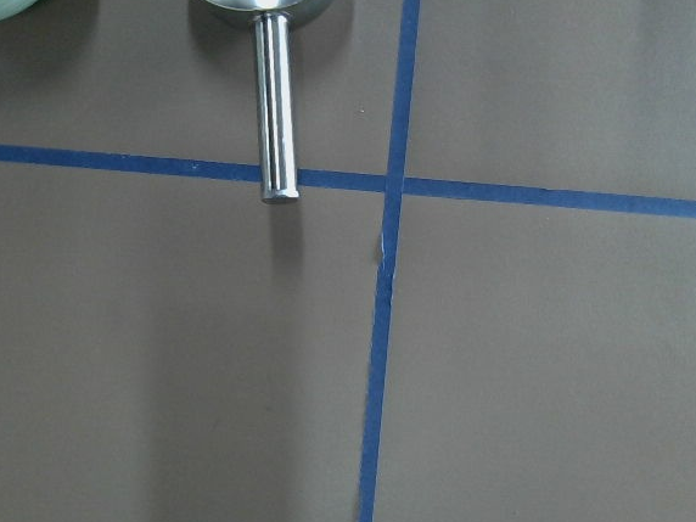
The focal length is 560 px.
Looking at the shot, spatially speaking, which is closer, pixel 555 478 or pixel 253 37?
pixel 253 37

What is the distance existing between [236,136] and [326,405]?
167 millimetres

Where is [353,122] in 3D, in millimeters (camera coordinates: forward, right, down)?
(327, 3, -81)

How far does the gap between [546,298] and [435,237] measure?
7.4cm

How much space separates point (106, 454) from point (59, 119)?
0.662 feet

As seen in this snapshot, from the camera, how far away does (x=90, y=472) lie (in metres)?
0.338

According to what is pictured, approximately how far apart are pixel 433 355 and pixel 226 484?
0.145 metres

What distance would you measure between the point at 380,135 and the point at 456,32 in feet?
0.243

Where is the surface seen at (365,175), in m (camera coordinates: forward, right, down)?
(0.328, 0.010, -0.050)

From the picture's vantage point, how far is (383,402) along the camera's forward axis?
1.089ft

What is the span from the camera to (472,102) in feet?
1.068

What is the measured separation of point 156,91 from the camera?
0.330 meters

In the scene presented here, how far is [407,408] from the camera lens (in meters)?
0.332

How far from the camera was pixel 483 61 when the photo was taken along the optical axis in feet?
1.065

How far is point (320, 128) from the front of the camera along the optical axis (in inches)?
12.91

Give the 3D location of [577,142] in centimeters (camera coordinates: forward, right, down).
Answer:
(32.5, 13.2, -6.8)

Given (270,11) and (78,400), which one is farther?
(78,400)

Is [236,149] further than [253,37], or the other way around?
[236,149]

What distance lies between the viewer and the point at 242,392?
1.096 feet

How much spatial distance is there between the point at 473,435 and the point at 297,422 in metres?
0.104

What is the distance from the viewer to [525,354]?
0.329 meters
